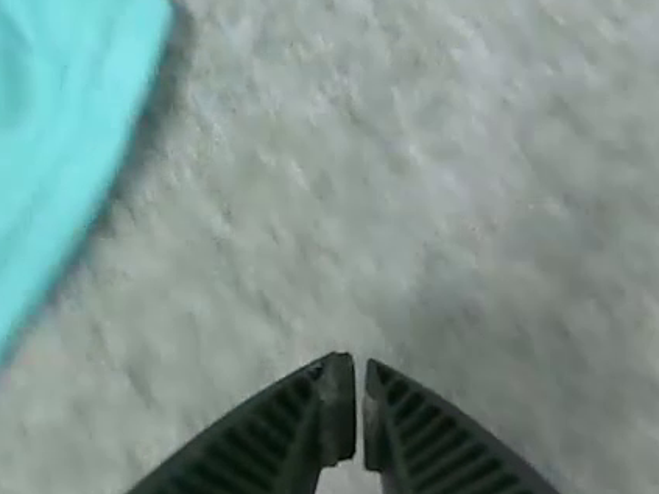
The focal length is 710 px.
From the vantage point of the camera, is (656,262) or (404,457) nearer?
(404,457)

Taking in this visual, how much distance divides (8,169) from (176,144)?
38mm

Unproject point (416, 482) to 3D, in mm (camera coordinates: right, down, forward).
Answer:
(12, 32, 95)

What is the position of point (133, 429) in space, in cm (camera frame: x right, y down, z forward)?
(-4.8, 4.5, 18.0)

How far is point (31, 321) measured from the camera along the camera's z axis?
17.3cm

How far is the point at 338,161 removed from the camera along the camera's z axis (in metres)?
0.190

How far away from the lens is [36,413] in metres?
0.174

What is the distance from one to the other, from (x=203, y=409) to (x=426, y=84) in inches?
4.15

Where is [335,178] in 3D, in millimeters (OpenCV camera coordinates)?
(2, -18, 190)

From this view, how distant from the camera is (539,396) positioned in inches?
8.29

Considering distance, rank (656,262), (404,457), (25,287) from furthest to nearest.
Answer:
(656,262)
(25,287)
(404,457)

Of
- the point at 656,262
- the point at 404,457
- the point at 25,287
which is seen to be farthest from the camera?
the point at 656,262

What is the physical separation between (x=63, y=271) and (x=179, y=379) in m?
0.039

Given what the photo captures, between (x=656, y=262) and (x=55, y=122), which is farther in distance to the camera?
(x=656, y=262)

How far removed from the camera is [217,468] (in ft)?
0.322

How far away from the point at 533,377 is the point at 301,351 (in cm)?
7.2

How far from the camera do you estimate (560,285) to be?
8.28 inches

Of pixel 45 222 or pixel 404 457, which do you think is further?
pixel 45 222

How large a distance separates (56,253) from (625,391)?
17.0 centimetres

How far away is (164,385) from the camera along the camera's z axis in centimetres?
18.1

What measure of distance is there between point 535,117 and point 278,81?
0.252 feet

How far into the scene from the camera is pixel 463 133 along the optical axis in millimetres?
199

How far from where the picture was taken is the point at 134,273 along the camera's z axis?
0.584 ft
